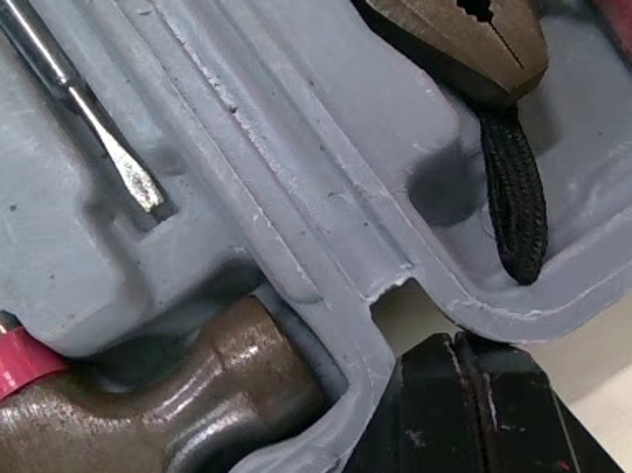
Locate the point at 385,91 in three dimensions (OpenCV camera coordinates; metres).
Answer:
(0.010, -0.021, 0.099)

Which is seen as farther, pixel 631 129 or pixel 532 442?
pixel 631 129

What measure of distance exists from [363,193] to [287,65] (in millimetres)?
23

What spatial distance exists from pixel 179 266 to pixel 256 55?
0.03m

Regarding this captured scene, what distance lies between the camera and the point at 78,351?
99mm

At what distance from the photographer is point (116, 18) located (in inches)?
4.22

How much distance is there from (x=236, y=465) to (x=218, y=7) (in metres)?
0.07

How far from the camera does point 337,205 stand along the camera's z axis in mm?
94

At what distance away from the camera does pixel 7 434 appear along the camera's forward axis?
9.5 cm

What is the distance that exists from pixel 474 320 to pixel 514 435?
2.4 cm

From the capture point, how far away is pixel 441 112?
0.10 meters

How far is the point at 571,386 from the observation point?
0.10 metres

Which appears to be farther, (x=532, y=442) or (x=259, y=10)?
(x=259, y=10)

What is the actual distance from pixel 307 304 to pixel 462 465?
0.04 metres

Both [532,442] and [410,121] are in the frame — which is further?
[410,121]

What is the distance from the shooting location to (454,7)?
0.10 m

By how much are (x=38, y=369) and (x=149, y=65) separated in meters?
0.05

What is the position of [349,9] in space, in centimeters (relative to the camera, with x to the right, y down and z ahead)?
(0.5, -3.5, 10.3)

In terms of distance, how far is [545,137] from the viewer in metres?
0.11

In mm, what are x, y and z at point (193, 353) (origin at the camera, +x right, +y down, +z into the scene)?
(-17, 17, 95)

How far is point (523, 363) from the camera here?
0.08 metres
